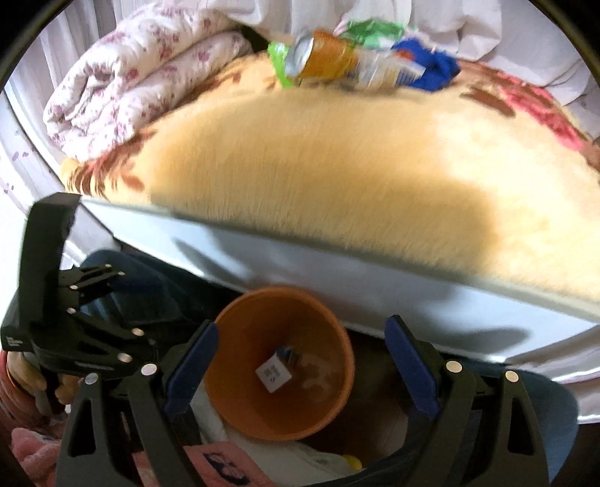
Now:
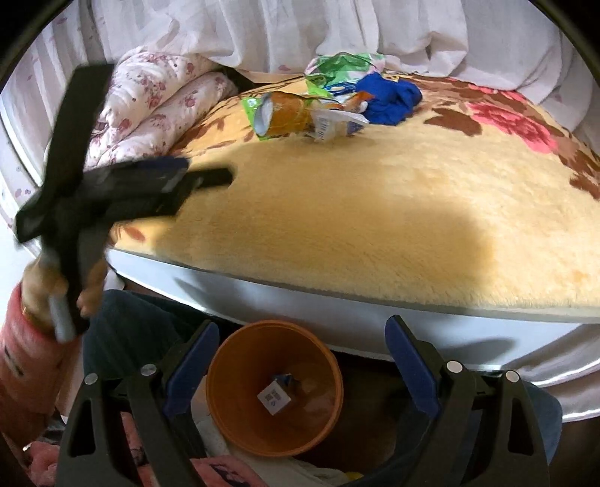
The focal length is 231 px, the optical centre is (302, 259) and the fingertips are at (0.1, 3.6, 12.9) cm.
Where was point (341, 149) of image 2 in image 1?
[380, 104]
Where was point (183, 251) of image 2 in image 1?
[188, 199]
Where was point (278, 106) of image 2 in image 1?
[318, 46]
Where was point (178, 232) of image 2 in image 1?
[184, 178]
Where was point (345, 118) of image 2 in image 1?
[396, 66]
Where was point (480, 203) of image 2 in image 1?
[514, 183]
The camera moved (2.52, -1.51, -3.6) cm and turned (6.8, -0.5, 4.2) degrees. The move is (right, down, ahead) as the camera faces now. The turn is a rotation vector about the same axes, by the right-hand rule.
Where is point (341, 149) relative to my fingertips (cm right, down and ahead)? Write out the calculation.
Match in image 1: (380, 104)
Lens distortion: too large to triangulate
Depth ≈ 20.8 cm
Right of the camera ≈ 3.9 cm
Down from the camera ≈ -10.9 cm
Offset = (right, down, depth) − fingertips = (3.9, -10.9, 20.8) − (0.1, 3.6, 12.9) = (3.8, -14.5, 7.9) cm
Is that point where the fingertips would close? no
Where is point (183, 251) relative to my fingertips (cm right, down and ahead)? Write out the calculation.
Match in image 1: (188, 199)
Lens distortion: too large to triangulate
Depth ≈ 22.8 cm
Right of the camera ≈ -13.0 cm
Down from the camera ≈ -1.0 cm
Offset = (right, down, depth) − fingertips = (-13.0, -1.0, 22.8) − (0.1, 3.6, 12.9) = (-13.1, -4.6, 9.9) cm
Is that point where the fingertips would close? no
